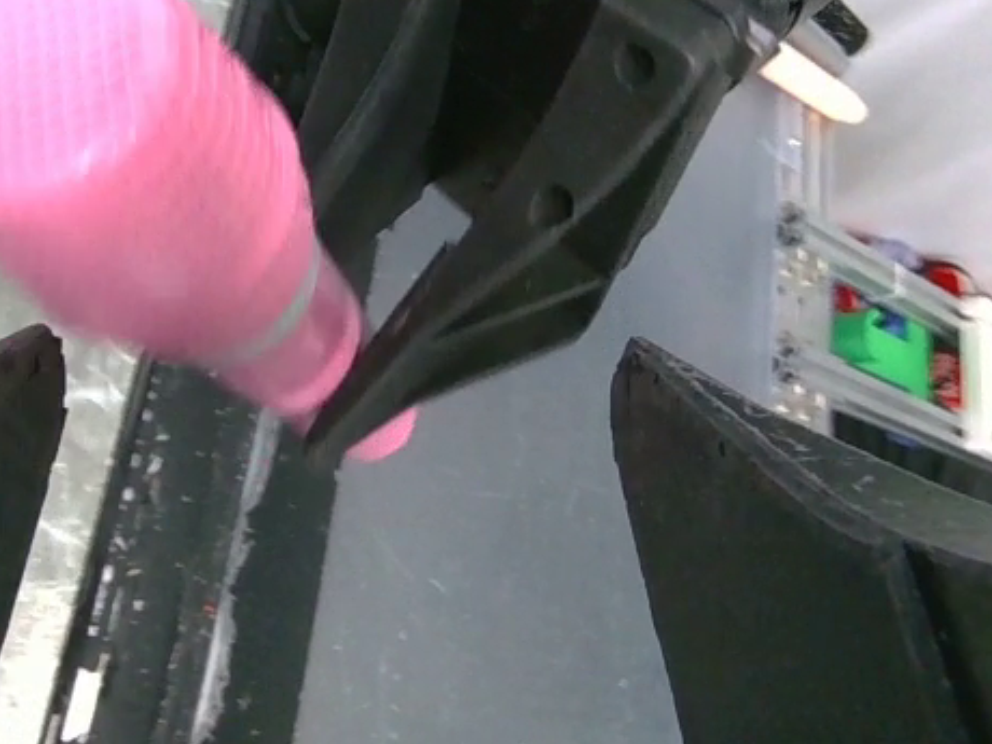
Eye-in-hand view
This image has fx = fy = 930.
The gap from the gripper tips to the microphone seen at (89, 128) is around 60 millimeters.
